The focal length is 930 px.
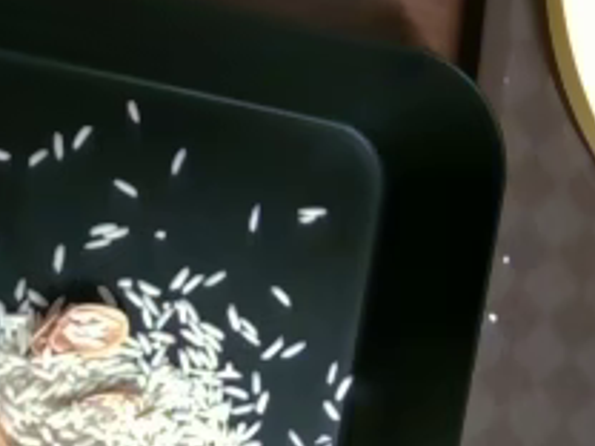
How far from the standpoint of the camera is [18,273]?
218 mm

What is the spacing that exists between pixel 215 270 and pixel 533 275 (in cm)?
8.7

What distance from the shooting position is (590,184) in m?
0.273

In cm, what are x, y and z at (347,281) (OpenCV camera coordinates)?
(1.2, 1.5, 24.8)

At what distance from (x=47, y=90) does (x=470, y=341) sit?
0.378ft

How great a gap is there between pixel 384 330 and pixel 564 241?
0.058 meters

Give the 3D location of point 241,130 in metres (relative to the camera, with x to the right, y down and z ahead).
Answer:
(-0.015, -0.023, 0.240)

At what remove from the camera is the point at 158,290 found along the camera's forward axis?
230 mm

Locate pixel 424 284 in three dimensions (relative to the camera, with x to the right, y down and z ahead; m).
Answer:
(0.029, 0.015, 0.234)

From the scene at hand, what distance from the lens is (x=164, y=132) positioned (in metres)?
0.233

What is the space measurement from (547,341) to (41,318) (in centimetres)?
13.5

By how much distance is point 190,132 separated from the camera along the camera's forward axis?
23.5cm

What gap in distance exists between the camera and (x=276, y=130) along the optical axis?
0.798ft

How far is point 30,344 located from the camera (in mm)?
215

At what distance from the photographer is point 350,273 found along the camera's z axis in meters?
0.248

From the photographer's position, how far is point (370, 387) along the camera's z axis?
244 mm
